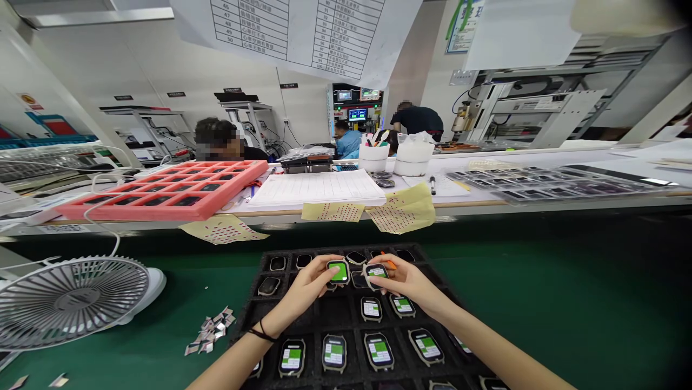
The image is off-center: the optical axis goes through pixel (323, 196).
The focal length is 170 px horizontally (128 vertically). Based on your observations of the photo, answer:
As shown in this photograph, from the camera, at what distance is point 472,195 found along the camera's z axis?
37.0cm

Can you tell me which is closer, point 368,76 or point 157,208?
point 368,76

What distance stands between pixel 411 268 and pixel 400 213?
0.446 feet

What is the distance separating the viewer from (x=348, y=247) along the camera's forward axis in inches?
18.91

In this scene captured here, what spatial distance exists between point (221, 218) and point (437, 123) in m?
2.251

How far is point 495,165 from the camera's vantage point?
523 millimetres

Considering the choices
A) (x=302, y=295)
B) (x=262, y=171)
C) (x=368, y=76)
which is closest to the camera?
(x=368, y=76)

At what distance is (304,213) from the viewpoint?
1.132 ft

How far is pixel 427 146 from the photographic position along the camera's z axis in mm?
435

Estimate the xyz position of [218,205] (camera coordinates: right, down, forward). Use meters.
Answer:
(-0.225, 0.026, 0.368)

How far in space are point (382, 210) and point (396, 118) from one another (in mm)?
2129

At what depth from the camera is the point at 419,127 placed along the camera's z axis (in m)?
1.747

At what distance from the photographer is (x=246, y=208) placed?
36.2 centimetres

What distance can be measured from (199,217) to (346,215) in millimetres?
287

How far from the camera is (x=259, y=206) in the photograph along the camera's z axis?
36.3cm

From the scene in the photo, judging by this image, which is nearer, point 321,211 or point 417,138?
point 321,211

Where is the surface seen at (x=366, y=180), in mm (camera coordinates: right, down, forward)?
(114, -58, 464)

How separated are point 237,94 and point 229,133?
134.8cm

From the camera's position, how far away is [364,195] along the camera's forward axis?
0.387m

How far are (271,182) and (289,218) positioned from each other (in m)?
0.176

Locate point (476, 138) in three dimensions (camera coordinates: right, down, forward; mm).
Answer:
(1106, -557, 1248)

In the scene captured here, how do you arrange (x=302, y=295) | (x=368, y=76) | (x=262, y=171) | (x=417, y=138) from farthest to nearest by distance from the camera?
(x=262, y=171) > (x=417, y=138) > (x=302, y=295) > (x=368, y=76)

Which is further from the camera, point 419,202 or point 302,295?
point 419,202
